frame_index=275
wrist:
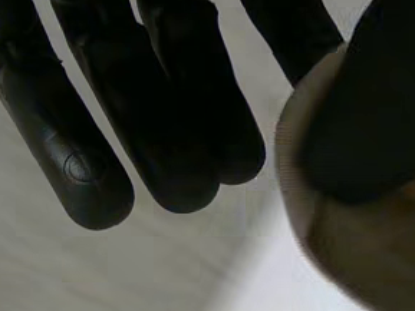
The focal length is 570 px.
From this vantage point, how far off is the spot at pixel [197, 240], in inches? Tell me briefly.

Somewhere near 26.3 inches.

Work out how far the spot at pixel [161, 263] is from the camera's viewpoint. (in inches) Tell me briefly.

Close to 25.5 inches.

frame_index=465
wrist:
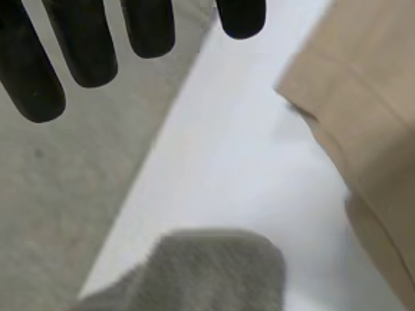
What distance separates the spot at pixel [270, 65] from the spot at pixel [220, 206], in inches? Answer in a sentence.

That's roughly 4.6 inches.

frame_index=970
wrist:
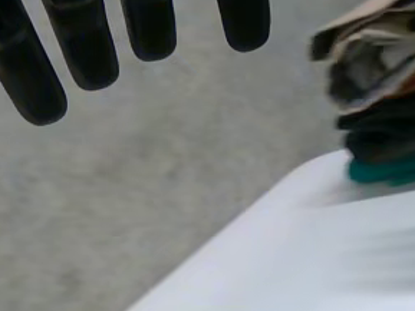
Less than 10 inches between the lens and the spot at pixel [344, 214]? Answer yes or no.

no

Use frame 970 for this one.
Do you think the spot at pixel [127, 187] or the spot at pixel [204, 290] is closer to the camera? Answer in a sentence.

It looks like the spot at pixel [204, 290] is nearer.

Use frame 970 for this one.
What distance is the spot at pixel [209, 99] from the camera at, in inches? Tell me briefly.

Approximately 33.2 inches.

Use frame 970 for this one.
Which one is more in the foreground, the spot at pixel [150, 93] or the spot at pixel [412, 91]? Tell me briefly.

The spot at pixel [412, 91], I think.

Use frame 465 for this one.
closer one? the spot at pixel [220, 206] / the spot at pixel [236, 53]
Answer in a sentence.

The spot at pixel [220, 206] is the nearer one.

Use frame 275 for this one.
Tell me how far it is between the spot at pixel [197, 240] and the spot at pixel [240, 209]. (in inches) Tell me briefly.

About 2.7 inches, straight-line.

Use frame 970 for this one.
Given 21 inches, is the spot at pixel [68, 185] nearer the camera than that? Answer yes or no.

no

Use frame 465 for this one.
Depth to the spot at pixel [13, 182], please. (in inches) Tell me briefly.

Roughly 22.5 inches from the viewpoint.

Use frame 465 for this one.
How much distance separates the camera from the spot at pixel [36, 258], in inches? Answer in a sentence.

I'd estimate 23.0 inches.

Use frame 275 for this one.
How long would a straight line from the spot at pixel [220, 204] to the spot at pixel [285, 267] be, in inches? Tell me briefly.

Best guess: 6.0 inches.

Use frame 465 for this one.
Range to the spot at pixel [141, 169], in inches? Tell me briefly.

Looks like 24.1 inches.

